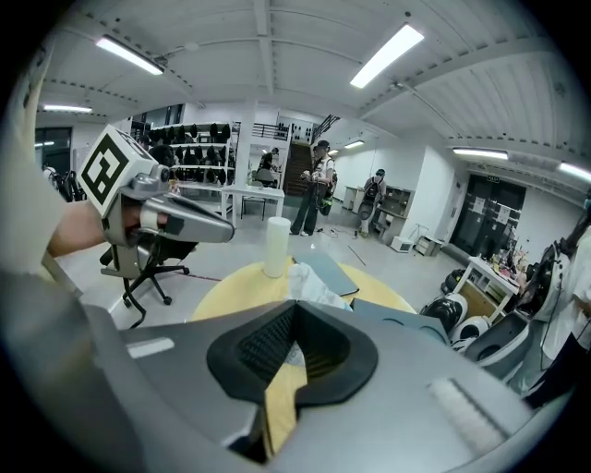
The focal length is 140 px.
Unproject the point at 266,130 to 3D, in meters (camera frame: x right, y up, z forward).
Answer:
(-1.465, 4.639, 5.470)

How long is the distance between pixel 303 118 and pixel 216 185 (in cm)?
525.4

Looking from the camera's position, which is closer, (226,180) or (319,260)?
(319,260)

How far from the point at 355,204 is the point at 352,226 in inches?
39.33

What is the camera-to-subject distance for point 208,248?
1.642m

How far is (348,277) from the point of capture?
0.446m

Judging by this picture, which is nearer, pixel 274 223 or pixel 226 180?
pixel 274 223

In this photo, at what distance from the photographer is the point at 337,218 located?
3.653m

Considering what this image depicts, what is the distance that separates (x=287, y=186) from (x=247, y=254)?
4.049 metres

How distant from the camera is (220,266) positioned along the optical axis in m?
1.406

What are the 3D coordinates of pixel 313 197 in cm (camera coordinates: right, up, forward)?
(26.0, 60.9, 237.1)

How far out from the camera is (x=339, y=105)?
2.422m

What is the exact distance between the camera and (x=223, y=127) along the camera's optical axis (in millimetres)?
1991

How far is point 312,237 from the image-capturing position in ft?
8.501

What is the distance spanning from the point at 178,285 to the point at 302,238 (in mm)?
1935

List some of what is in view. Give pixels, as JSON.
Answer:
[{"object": "wrapping", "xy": [314, 282]}]

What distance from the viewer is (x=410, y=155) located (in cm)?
247.8

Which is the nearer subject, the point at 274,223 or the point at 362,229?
the point at 274,223
